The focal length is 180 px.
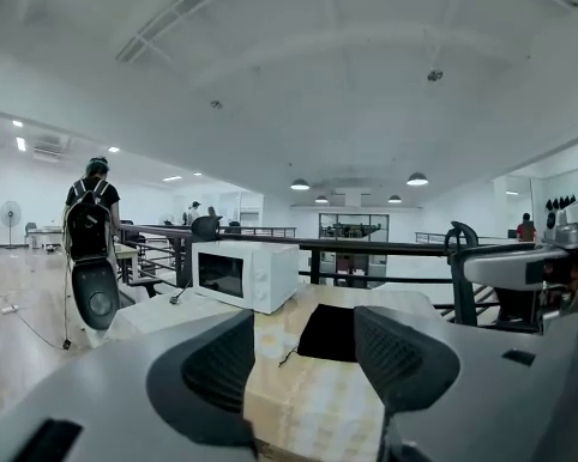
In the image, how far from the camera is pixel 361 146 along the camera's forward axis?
12.917 feet

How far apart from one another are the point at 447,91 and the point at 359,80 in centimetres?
150.4

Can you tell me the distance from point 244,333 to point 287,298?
29.59 inches

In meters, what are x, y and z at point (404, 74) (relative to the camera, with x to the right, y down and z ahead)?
(1.693, -2.349, 1.847)

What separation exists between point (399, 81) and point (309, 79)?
4.711 ft

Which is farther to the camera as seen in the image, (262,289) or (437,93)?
(437,93)

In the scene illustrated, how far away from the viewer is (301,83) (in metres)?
2.396

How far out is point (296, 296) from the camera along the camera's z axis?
874 mm

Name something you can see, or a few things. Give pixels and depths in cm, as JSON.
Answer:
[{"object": "bag", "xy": [327, 334], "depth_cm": 52.9}]

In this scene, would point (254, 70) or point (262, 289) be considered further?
point (254, 70)

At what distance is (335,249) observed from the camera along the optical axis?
44.14 inches

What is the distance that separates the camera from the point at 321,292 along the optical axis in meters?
0.925

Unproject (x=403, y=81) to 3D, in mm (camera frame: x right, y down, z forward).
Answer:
(1745, -2329, 1979)

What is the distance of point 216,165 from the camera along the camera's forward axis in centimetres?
355.1

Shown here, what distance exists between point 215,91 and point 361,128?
2.935 metres

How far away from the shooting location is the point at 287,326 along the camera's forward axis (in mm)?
597

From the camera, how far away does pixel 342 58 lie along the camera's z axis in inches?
72.92

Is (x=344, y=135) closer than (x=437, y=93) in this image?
No
